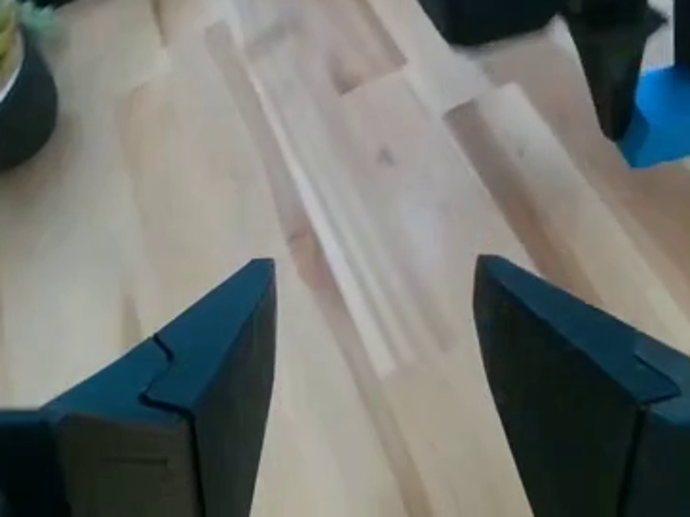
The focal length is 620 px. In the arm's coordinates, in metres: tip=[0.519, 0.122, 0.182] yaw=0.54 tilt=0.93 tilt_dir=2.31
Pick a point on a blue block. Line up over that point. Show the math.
Blue block: pixel (677, 111)
Where the gripper would land: (455, 435)
Error right in the picture ≈ 0.107 m
Error up in the picture ≈ 0.112 m
Picture right, in the arm's axes = (cos(yaw), sin(yaw)) = (cos(0.54), sin(0.54)) = (0.858, 0.514)
Picture up, in the arm's axes = (-sin(yaw), cos(yaw)) = (-0.514, 0.858)
Move = error right × picture right + error up × picture up = 0.107 × (0.858, 0.514) + 0.112 × (-0.514, 0.858) = (0.034, 0.151) m
Goal = tip + move = (0.519, 0.122) + (0.034, 0.151) = (0.553, 0.273) m
Distance to move = √(0.034² + 0.151²) = 0.155 m
Lined up already (within 0.02 m)? 0.155 ≥ 0.02, so no
